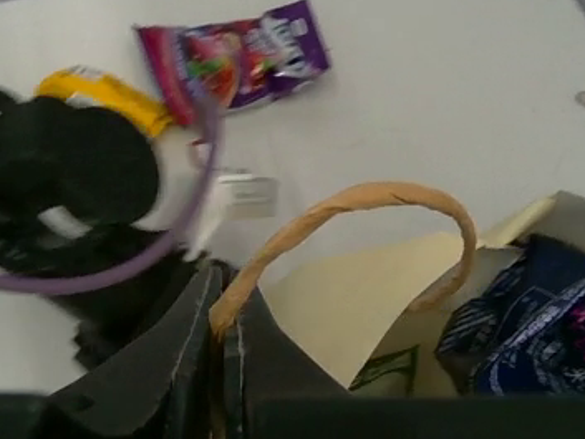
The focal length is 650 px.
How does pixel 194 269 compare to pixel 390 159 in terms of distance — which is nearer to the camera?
pixel 194 269

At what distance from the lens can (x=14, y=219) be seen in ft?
0.992

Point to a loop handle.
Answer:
[367,196]

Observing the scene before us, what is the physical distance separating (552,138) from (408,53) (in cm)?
15.8

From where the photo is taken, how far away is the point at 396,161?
58.5 cm

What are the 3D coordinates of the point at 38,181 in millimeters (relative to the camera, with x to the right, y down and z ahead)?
(-116, -17, 289)

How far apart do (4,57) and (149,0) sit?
158 millimetres

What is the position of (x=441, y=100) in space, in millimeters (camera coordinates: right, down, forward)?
(141, -113, 623)

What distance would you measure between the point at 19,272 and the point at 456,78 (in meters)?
0.466

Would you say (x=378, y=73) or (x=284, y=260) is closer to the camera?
(x=284, y=260)

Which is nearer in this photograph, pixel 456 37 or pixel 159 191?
pixel 159 191

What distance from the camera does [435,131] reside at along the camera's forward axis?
23.77 inches

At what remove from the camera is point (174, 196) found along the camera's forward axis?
0.549 m

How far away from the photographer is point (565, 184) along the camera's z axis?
585 mm

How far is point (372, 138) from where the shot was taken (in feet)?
1.956

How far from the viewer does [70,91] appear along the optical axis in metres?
0.566

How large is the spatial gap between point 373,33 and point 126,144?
16.25 inches

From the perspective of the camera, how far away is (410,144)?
594 mm
